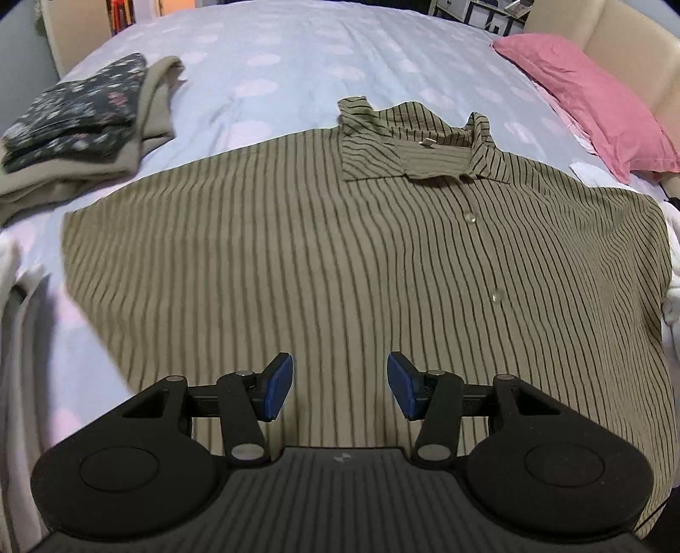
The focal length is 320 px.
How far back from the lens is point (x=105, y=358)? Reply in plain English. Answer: Point (x=105, y=358) lies at roughly 226 mm from the camera.
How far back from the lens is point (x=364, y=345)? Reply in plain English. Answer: Point (x=364, y=345) lies at roughly 253 mm from the camera.
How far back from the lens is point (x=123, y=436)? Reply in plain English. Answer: Point (x=123, y=436) lies at roughly 55 mm from the camera.
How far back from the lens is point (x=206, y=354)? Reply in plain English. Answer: Point (x=206, y=354) lies at roughly 234 mm from the camera.
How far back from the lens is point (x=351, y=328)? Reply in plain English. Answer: Point (x=351, y=328) lies at roughly 257 mm from the camera.
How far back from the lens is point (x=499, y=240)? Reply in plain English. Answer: Point (x=499, y=240) lies at roughly 340 mm from the camera.
